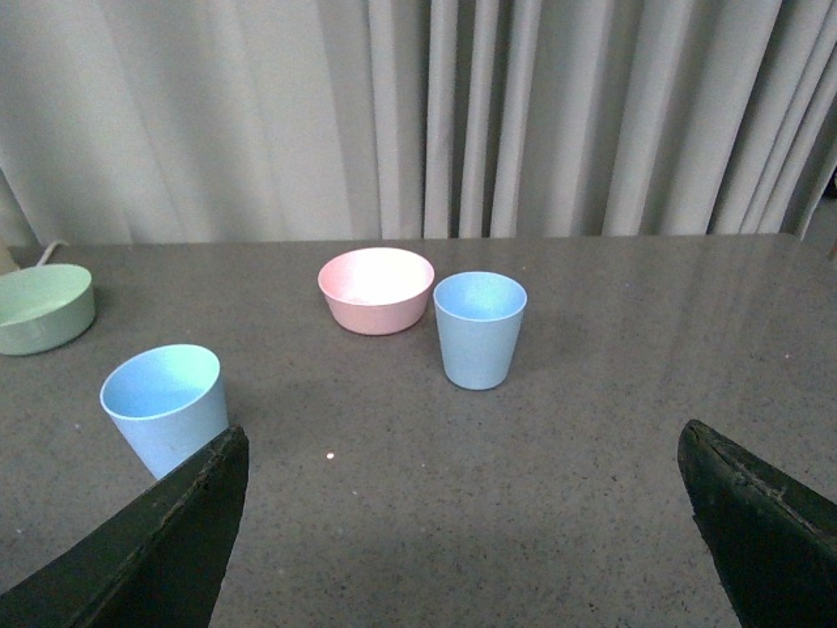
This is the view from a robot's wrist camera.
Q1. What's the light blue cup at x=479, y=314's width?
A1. 6.4 centimeters

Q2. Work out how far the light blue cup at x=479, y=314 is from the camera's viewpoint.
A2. 47.1 centimeters

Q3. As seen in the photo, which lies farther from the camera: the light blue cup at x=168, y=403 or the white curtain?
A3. the white curtain

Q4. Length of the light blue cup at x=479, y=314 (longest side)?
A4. 10.2 centimeters

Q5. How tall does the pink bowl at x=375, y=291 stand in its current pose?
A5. 4.4 centimeters

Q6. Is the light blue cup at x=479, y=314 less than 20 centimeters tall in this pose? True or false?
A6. true

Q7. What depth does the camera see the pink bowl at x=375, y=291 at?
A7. 59.4 centimeters

